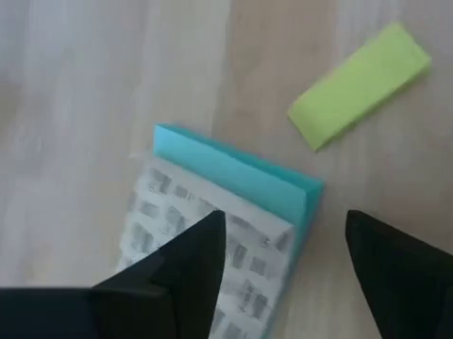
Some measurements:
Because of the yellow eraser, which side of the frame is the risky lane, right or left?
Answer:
Right.
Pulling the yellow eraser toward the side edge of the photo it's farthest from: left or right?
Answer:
Left.
